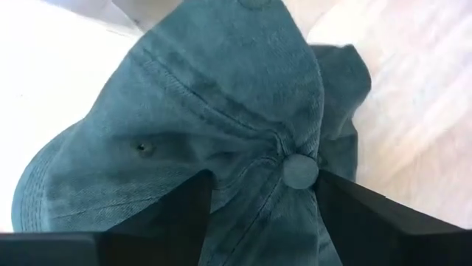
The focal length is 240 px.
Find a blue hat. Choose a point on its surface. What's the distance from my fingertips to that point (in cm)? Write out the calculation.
Where the fingertips would meet: pixel (260, 177), depth ≈ 11.0 cm
Blue hat: pixel (226, 100), depth ≈ 10.2 cm
Forward = object depth − fingertip depth = 10.2 − 11.0 = -0.8 cm
Right of the fingertips ≈ -1.5 cm
Down from the fingertips ≈ -3.4 cm
Straight-line distance = √(forward² + right² + down²) = √((-0.8)² + (-1.5)² + (-3.4)²) = 3.8 cm
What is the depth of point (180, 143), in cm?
10.4
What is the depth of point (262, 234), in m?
0.111
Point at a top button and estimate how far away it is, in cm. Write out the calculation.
Location: (300, 170)
Opposite edges: (282, 171), (318, 171)
Size in the image = 318 − 282 = 36 px
Actual size ≈ 1.5 cm
Depth = focal length × actual size / size in the image = 240 × 1.5 / 36 = 10.0 cm
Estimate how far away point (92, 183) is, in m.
0.108
